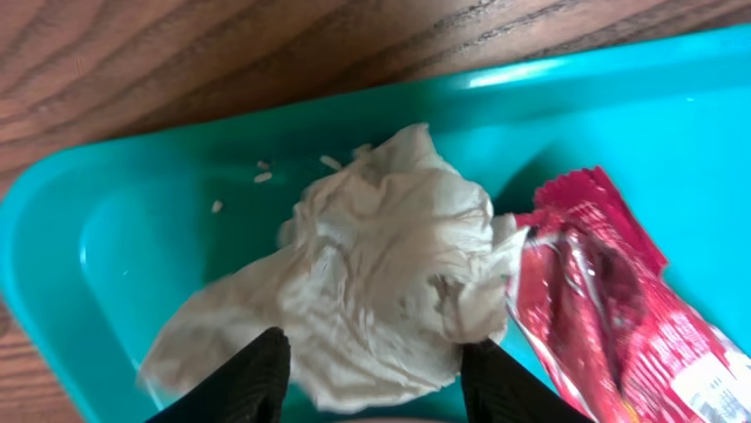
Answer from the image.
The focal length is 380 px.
**If you had to point to where the teal tray near (115, 241) isn't, would you point left or right of centre?
Options: left | right**
right

**Relative to the red snack wrapper near (603, 277), does the gripper go toward or away from it when sliding slightly right in the camera's view?
Options: away from | toward**
toward

